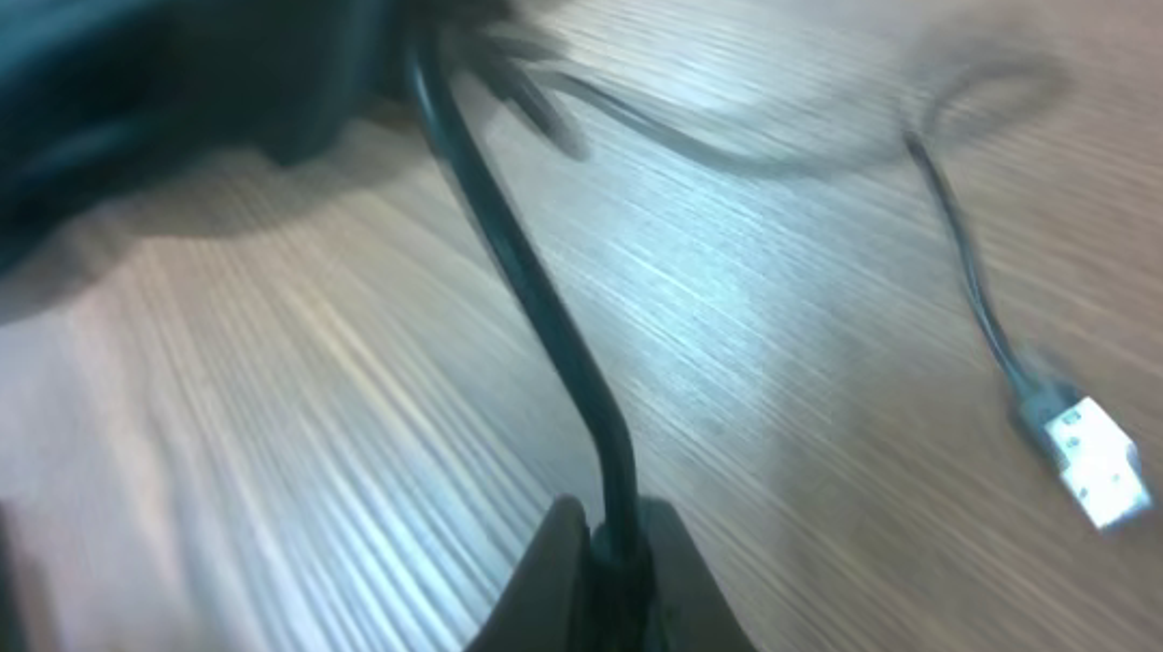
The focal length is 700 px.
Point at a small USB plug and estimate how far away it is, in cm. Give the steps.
Pixel: (1086, 446)
Edge pixels: (1061, 472), (1121, 430)
Size in the image = √((1121 - 1061)² + (472 - 430)²) = 73 px
True size ≈ 1.5 cm
Distance from the camera = focal length · true size / size in the image = 700 · 1.5 / 73 = 14.4 cm
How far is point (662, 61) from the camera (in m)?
0.255
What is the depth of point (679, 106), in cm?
24.3
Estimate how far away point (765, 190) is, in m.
0.215
